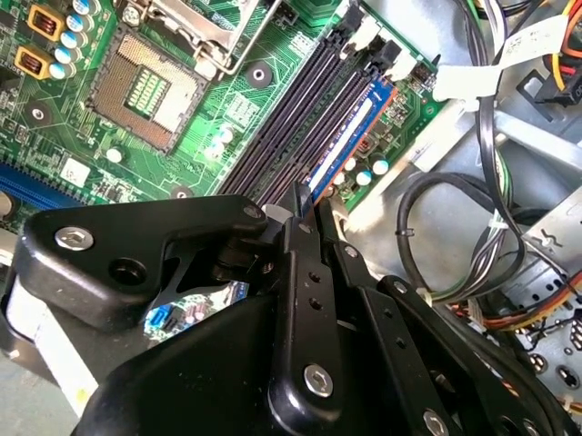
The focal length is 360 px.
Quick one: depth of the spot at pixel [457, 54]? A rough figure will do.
It's about 7 inches away.
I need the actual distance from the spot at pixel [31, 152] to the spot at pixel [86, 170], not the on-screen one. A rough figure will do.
I get 1 inch.
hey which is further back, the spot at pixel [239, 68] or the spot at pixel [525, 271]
The farther one is the spot at pixel [525, 271].
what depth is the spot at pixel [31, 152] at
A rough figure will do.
The spot at pixel [31, 152] sits about 7 inches away.
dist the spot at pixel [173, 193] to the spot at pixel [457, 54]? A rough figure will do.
Best guess: 6 inches.
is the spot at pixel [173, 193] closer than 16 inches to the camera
Yep.
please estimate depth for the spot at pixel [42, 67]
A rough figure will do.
The depth is 6 inches.
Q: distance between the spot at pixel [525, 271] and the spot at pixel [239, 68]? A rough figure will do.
Roughly 9 inches in a straight line.
